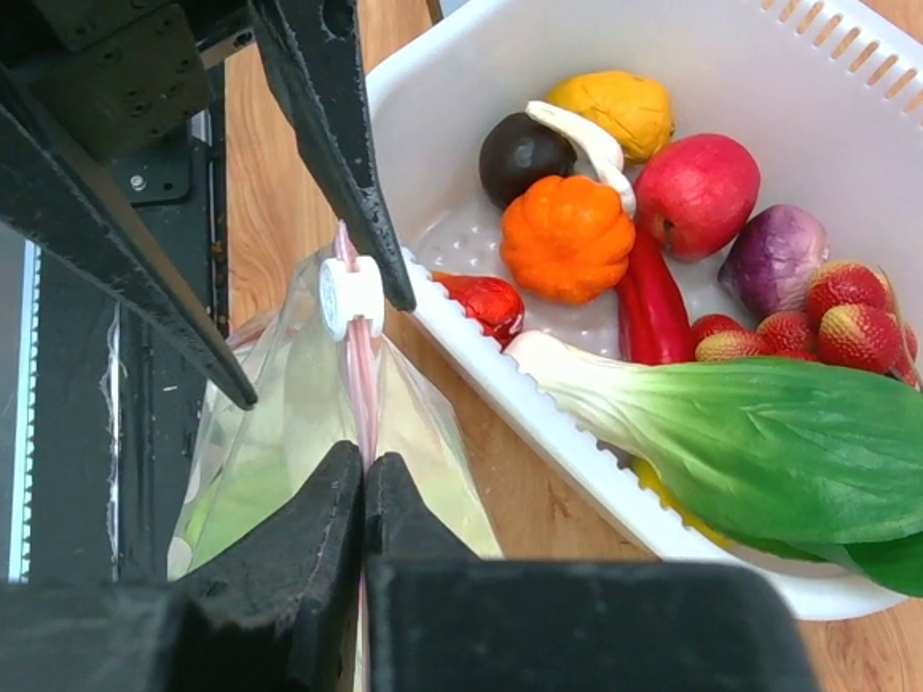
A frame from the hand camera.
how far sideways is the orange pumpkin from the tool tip Right by 10.7 centimeters.
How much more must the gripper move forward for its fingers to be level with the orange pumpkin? 24.3 centimeters.
